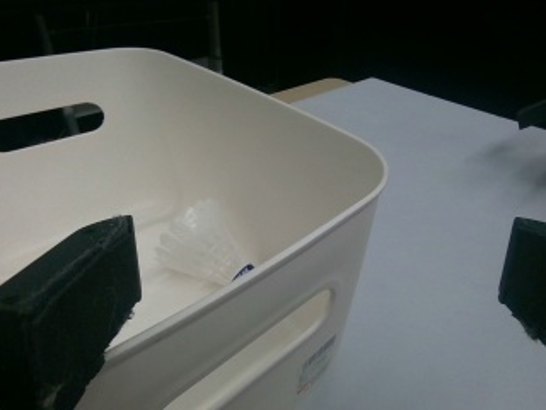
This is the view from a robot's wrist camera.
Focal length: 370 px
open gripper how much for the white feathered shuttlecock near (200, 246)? 5.7 centimeters
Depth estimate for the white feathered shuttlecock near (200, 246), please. 27.3 centimeters
